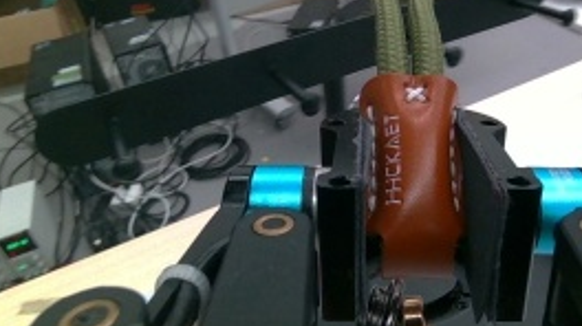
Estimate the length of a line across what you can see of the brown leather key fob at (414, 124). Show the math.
True span: about 1.9 cm
Edge pixels: (360, 129), (452, 122)
Apparent span = sqrt((452 - 360)^2 + (129 - 122)^2) = 92 px
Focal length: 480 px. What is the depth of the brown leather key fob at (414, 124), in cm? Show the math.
Depth = focal length * true span / apparent span = 480 * 1.9 / 92 = 9.9 cm
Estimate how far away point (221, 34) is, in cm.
175.5
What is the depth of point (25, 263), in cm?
112.8
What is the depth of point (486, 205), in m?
0.079
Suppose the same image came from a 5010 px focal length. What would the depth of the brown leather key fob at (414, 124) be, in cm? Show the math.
Depth = focal length * true span / apparent span = 5010 * 1.9 / 92 = 103.5 cm
